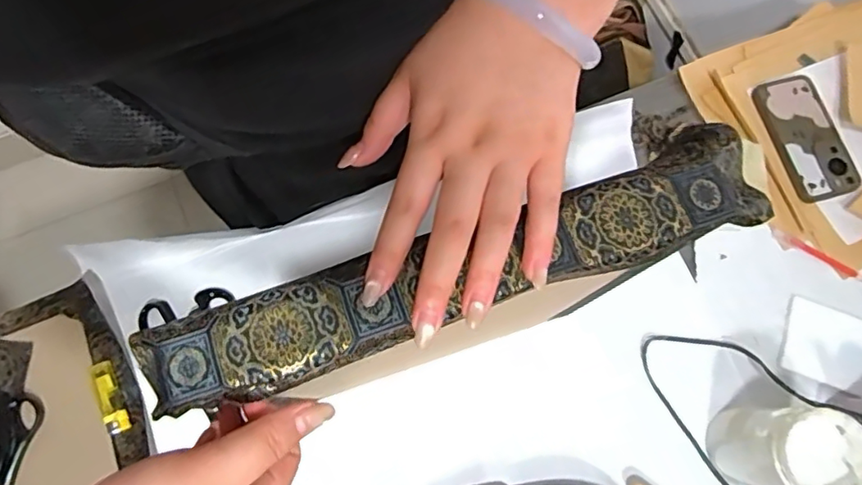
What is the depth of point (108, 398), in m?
0.598
